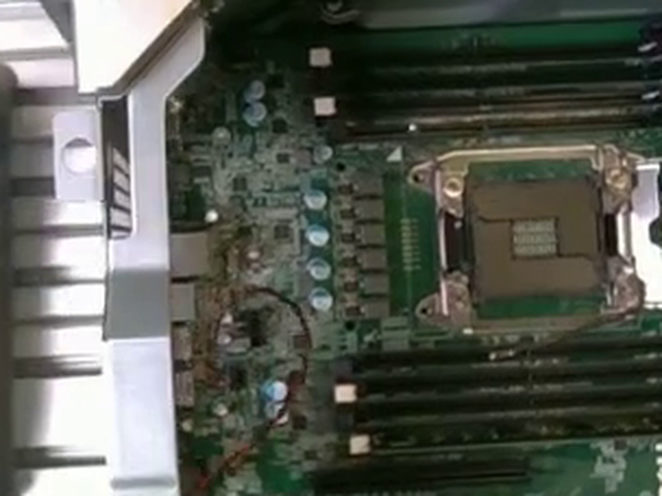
Operator: Which sits closer to the camera, the spot at pixel (x=623, y=205) or the spot at pixel (x=151, y=177), in this frame?
Robot: the spot at pixel (x=151, y=177)
Operator: Tell me the distance between the camera and the spot at pixel (x=90, y=490). A rough figure will do.
Robot: 14 inches
Operator: how far is the spot at pixel (x=11, y=149) from the spot at pixel (x=151, y=177) in real life
A rough figure will do.
Robot: 7 inches
Operator: What distance is there between the spot at pixel (x=623, y=205) and the spot at pixel (x=615, y=397)? A rough figure will do.
Robot: 3 inches
